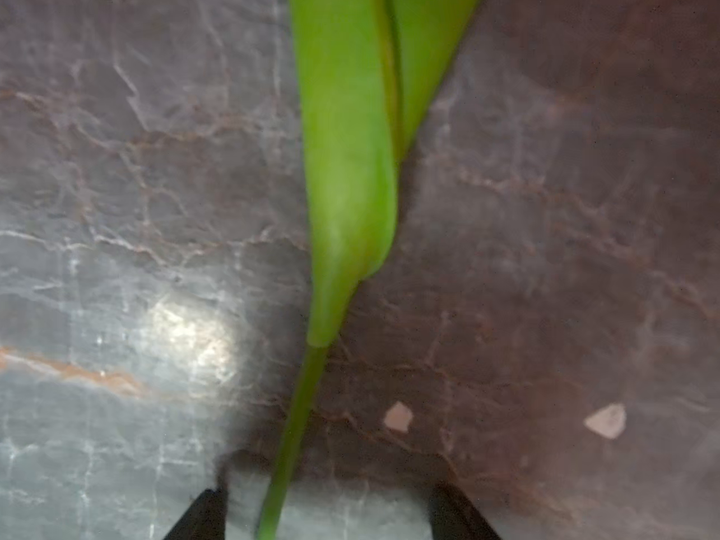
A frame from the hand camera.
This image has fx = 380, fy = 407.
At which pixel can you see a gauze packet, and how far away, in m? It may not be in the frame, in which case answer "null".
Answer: null
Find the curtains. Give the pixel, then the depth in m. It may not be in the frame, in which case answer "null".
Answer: null
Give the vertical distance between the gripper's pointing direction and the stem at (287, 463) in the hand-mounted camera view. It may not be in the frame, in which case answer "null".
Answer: 0.010 m up
